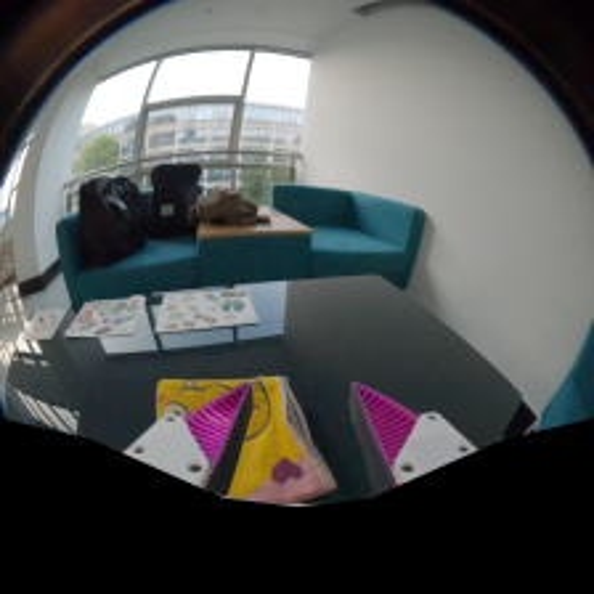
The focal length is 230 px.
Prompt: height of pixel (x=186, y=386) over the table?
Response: 3.5cm

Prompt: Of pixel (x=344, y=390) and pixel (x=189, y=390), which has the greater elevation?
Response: Pixel (x=189, y=390)

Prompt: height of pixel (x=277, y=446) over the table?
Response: 2.7cm

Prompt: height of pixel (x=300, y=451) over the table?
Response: 3.6cm

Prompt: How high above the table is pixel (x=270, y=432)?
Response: 2.5cm

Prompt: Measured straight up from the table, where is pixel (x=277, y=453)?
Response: 2.8cm

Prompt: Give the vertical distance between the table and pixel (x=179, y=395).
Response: 3.2cm

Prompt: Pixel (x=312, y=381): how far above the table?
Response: 0.0cm

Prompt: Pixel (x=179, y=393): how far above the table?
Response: 3.3cm

